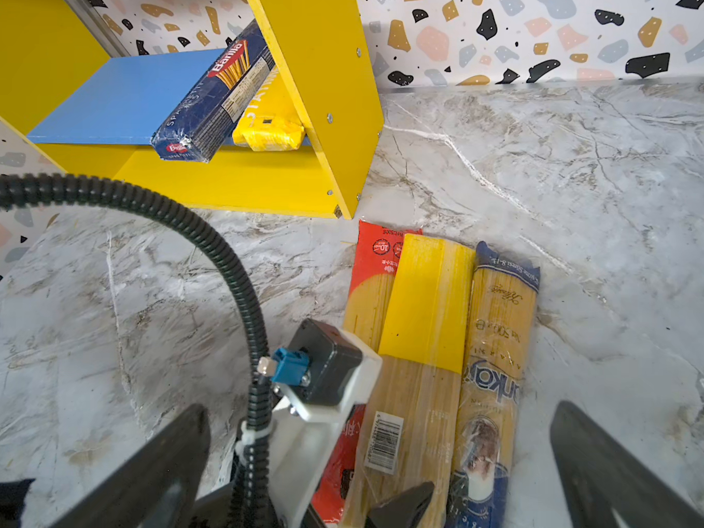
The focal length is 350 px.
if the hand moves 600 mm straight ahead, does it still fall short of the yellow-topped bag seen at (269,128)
nope
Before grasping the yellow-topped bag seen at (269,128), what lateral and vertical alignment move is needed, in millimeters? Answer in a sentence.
Aligning the claw with the yellow-topped bag seen at (269,128) in the gripper's own frame takes 110 mm left and 5 mm up.
